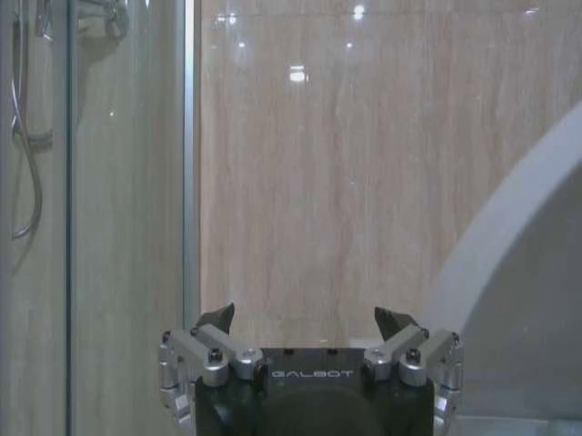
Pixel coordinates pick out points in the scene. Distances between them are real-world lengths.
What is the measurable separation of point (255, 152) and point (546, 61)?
0.710 m

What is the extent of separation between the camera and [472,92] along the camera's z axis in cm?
70.9

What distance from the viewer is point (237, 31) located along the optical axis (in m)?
0.752

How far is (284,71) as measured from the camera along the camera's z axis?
2.432 feet

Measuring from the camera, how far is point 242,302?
2.422 ft

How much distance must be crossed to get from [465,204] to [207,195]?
0.635 meters

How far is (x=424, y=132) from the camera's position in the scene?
2.361 ft

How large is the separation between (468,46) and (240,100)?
1.845ft

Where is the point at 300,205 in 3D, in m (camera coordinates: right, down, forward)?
(0.019, -0.034, 0.739)

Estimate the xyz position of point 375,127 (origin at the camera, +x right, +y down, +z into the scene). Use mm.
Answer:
(201, -177, 727)

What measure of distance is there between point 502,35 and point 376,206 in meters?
0.424

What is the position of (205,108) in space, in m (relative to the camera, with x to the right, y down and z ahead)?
(-0.220, -0.220, 0.754)

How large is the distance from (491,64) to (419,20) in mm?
187

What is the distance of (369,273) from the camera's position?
2.407ft

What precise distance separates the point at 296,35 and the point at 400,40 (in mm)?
253

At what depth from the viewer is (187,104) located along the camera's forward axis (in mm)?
718

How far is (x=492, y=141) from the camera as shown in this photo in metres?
0.709

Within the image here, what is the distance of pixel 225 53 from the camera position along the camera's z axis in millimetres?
754
